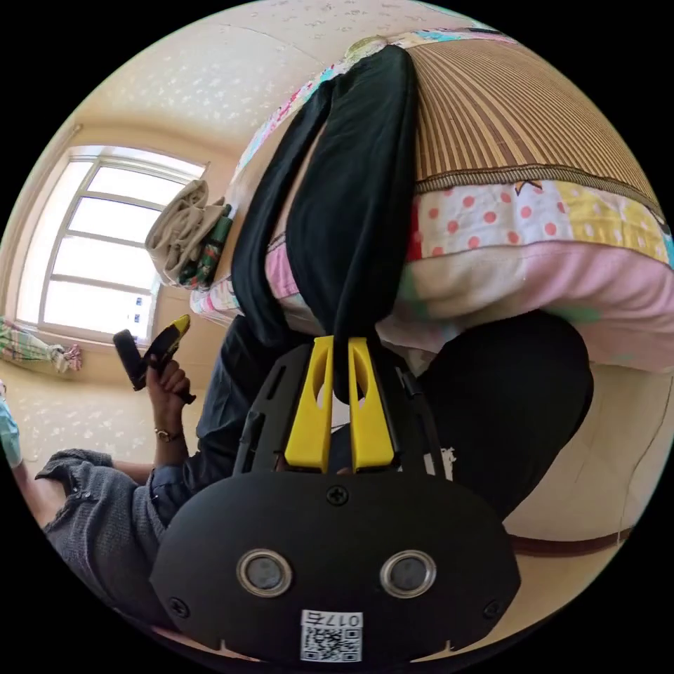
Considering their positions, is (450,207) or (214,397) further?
(214,397)

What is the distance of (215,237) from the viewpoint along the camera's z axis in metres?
0.517

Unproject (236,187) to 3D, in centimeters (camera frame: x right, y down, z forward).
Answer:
(-49.5, -76.7, 70.7)

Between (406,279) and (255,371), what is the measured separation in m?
0.385

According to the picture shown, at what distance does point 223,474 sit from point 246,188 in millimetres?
819

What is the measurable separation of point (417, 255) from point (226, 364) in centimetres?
46.0

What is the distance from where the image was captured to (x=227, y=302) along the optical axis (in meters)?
0.462

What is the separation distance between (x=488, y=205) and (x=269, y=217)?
26.9 centimetres

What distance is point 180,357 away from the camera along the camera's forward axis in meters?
1.387

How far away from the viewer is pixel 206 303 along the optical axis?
647 millimetres

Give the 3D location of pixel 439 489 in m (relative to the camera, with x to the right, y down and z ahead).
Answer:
(0.029, 0.042, 0.044)

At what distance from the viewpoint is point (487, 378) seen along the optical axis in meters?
0.131

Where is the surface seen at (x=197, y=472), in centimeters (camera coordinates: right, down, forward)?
(-23.5, 21.3, 24.1)

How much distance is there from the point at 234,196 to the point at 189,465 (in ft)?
3.330

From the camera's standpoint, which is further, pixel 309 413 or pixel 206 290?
pixel 206 290

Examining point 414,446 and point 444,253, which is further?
point 444,253

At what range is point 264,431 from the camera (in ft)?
0.218

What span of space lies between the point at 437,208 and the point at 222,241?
2.114ft

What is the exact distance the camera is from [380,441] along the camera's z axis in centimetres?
6.4

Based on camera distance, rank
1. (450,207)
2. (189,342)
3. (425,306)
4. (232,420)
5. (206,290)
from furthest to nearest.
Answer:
(189,342) > (206,290) > (232,420) > (425,306) > (450,207)

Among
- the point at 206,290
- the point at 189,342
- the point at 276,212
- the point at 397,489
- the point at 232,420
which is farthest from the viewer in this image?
the point at 189,342

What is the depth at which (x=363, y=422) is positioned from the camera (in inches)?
2.79

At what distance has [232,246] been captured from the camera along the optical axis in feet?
1.483
